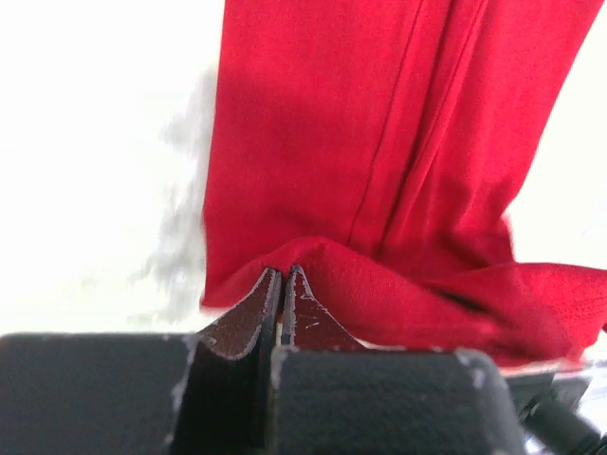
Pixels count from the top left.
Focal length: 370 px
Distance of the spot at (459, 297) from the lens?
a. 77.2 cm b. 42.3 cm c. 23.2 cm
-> c
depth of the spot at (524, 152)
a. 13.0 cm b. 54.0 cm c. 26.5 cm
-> c
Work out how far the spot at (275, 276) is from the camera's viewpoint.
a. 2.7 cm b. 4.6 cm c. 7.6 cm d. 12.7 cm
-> d
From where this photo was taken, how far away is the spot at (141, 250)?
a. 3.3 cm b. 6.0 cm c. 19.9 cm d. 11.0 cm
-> c
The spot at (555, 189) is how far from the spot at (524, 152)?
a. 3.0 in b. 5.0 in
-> a
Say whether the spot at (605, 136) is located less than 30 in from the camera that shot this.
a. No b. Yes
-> b
